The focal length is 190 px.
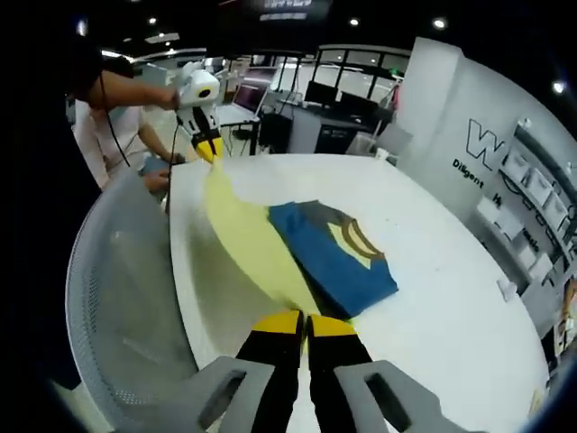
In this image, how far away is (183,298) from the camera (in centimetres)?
26.1

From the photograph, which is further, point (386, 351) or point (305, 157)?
point (305, 157)

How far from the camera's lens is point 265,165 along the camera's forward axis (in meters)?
0.661

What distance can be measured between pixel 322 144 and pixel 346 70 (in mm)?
2752

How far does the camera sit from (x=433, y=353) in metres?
0.254

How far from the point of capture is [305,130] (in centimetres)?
227.3

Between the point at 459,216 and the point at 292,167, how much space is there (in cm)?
245.9

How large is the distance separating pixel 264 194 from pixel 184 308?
0.362m

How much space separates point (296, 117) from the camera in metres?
2.346

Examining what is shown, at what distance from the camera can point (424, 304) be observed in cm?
34.8

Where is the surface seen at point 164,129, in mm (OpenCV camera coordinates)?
(-2752, -1962, 2810)

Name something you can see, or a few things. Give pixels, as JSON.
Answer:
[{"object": "logo wall", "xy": [482, 149]}]

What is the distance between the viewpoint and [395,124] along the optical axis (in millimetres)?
2135

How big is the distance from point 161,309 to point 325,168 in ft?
2.361

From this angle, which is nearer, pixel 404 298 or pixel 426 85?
pixel 404 298

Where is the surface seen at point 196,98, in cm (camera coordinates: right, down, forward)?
(-17.8, -22.0, 24.2)

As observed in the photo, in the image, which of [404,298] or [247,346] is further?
[404,298]

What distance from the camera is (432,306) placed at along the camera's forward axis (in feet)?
1.137
